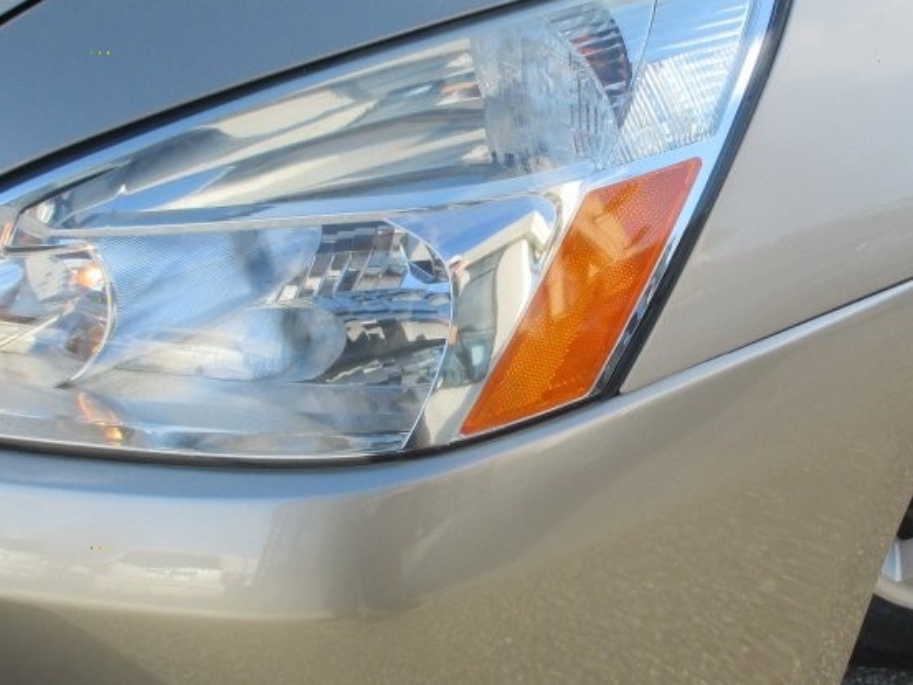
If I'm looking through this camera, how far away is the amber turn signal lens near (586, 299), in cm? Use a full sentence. The camera is separated from the amber turn signal lens near (586, 299) by 142.4 cm.
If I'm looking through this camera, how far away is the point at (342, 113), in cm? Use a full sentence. The camera is separated from the point at (342, 113) by 144.0 cm.
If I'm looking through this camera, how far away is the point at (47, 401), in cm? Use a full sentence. The camera is separated from the point at (47, 401) by 143.5 cm.
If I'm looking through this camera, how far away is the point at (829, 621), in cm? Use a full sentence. The camera is separated from the point at (829, 621) by 162.1 cm.
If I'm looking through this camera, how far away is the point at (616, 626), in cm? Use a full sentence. The camera is separated from the point at (616, 626) by 151.2 cm.
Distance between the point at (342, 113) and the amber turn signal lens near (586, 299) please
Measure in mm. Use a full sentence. The point at (342, 113) and the amber turn signal lens near (586, 299) sit about 203 mm from each other.
